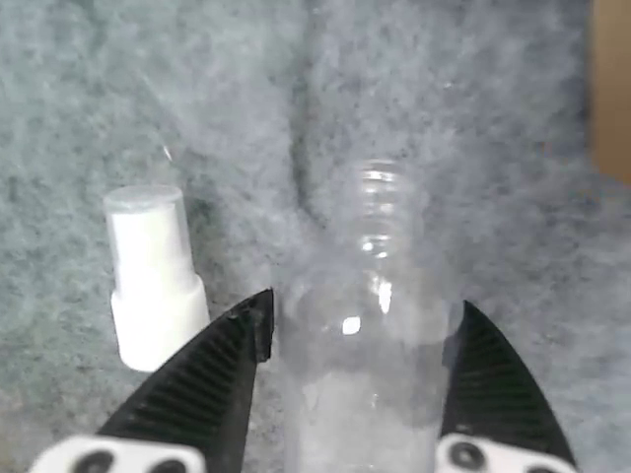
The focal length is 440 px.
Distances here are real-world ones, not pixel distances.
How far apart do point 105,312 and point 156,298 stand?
33 millimetres

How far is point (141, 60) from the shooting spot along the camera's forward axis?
11.4cm

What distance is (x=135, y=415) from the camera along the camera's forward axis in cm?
8.8

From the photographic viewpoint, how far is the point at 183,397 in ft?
0.30

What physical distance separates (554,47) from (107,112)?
119 mm

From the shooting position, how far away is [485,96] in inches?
4.80

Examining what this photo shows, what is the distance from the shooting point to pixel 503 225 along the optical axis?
0.14 meters

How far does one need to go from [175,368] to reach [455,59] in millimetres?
104

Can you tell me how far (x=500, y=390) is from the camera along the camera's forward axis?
95mm

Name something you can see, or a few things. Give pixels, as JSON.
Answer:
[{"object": "uncapped clear bottle", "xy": [370, 324]}]

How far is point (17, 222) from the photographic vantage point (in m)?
0.13

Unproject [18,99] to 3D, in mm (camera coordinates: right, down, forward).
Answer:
(-79, -36, 114)

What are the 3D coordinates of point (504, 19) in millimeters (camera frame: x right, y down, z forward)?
(46, -56, 114)

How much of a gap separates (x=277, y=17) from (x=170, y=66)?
0.099 ft

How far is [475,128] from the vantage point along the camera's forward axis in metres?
0.12
